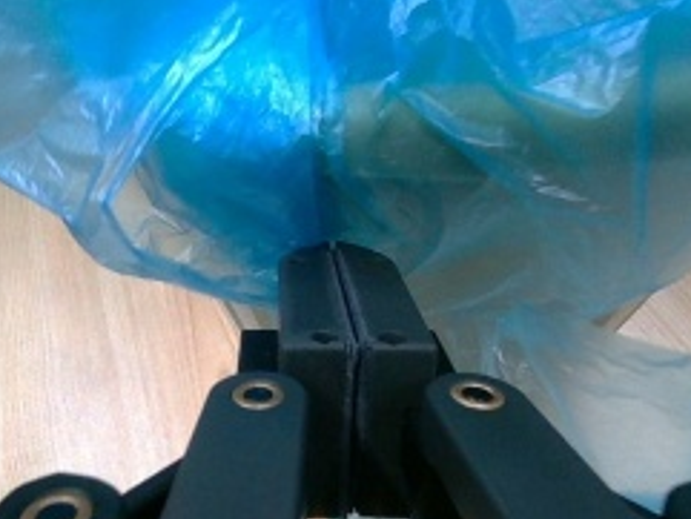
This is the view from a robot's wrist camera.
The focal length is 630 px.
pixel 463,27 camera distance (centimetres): 9.4
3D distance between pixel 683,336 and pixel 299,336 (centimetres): 25.3
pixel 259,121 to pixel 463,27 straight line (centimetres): 3.3
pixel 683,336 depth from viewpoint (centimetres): 28.3
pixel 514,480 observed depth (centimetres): 5.9
